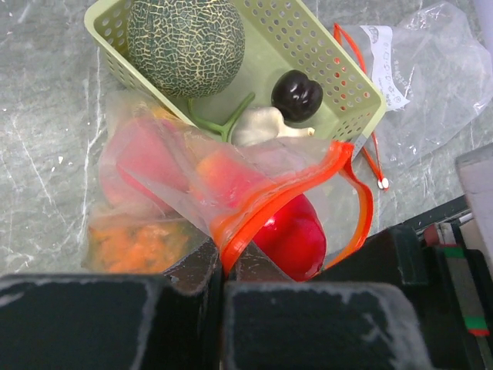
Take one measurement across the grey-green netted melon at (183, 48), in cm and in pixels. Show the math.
Real size ≈ 11.3 cm
Endpoints: (129, 48), (244, 48)
Size in the image = 244 − 129 = 115 px
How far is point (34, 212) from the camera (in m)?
0.309
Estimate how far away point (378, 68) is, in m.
0.448
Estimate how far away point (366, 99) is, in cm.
39.5
